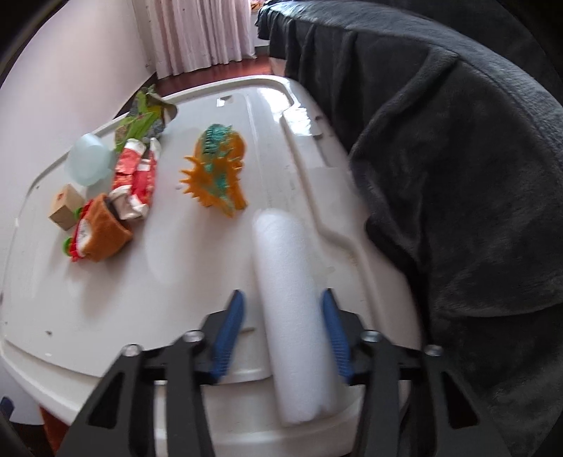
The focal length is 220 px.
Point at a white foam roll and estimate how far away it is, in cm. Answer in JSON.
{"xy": [303, 370], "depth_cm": 9.0}
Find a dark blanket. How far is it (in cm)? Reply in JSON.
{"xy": [452, 137], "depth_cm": 7.1}
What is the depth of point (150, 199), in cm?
15.6
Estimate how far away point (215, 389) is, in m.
0.10
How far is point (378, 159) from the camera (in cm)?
12.1
